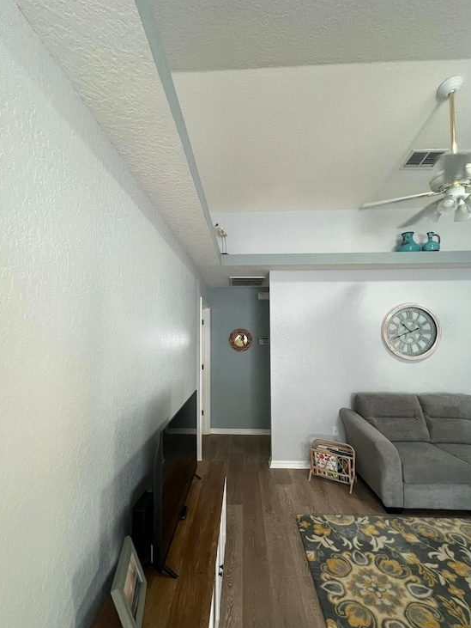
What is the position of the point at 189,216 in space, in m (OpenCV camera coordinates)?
(-0.30, -0.62, 1.87)

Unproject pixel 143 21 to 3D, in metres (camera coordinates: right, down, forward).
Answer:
(-0.22, -0.71, 0.73)

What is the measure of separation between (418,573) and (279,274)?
2962 millimetres

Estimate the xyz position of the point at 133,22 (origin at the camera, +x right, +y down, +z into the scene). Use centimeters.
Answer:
(-25, -70, 72)

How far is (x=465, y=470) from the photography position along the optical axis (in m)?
2.61

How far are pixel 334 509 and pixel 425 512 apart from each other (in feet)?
2.70

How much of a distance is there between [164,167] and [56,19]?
63 cm

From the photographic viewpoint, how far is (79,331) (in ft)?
3.02

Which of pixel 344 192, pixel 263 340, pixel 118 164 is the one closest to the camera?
pixel 118 164

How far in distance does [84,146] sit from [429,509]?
12.0ft

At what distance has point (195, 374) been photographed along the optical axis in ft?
10.8

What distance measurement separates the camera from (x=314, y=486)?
122 inches

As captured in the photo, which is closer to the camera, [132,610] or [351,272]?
[132,610]

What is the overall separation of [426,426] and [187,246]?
10.5ft

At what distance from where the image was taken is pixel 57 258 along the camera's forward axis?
2.70 feet

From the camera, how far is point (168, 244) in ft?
6.72

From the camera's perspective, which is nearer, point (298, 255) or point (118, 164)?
point (118, 164)

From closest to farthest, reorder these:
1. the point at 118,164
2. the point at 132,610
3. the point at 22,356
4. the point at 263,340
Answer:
the point at 22,356, the point at 132,610, the point at 118,164, the point at 263,340

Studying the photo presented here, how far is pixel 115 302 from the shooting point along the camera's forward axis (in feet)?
3.90

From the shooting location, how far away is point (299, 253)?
3459 mm

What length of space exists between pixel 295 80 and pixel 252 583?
308cm

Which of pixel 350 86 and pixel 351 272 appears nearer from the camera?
pixel 350 86

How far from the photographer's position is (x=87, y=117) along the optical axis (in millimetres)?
996
